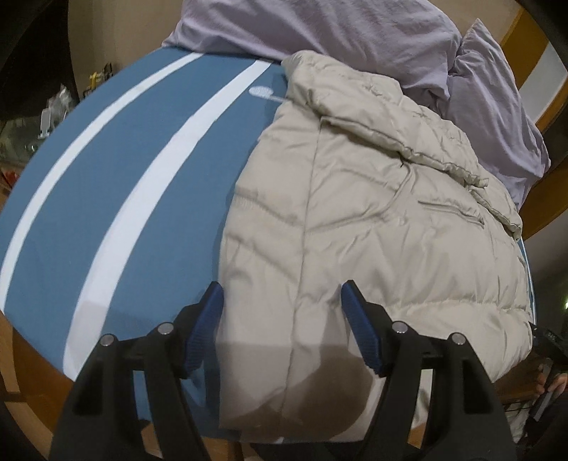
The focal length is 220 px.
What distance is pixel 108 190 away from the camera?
137mm

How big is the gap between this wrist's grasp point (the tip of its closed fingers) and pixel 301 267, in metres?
0.019

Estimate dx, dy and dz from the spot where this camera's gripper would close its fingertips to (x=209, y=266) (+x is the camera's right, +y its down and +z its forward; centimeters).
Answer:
(-4.8, -1.1, 0.6)

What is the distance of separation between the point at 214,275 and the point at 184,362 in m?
0.077

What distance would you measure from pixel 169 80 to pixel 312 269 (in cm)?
32.0

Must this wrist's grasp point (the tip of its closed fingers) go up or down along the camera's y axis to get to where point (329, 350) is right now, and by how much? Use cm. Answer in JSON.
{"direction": "down", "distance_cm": 2.8}

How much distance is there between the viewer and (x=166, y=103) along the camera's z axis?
200mm

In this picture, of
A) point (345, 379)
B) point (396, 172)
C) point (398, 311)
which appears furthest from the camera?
point (396, 172)

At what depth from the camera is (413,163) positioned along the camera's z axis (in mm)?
213

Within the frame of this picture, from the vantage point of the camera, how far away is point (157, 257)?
128 mm

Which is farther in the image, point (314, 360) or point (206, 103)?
point (206, 103)

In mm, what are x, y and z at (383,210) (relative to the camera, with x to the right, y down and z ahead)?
(77, -15, 153)

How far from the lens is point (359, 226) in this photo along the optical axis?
5.68 inches

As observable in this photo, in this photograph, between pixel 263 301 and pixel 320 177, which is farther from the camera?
pixel 320 177

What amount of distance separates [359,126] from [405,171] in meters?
0.068

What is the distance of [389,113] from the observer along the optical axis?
0.671 ft

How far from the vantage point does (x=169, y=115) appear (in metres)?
0.192

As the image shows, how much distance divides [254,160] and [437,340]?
0.166 metres

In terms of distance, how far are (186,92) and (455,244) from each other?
34.6cm

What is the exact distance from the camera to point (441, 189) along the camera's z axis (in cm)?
18.7

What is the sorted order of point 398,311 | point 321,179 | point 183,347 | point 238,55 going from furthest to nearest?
point 238,55 → point 321,179 → point 398,311 → point 183,347

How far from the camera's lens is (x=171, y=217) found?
0.144 m

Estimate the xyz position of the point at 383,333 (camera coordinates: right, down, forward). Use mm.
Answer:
(40, 41, 73)

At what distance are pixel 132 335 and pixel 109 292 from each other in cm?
3.4

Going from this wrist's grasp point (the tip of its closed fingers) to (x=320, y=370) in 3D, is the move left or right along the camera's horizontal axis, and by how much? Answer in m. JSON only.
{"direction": "right", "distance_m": 0.019}

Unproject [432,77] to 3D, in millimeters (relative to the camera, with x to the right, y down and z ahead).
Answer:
(334, -341, 302)

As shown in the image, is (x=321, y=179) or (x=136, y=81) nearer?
(x=321, y=179)
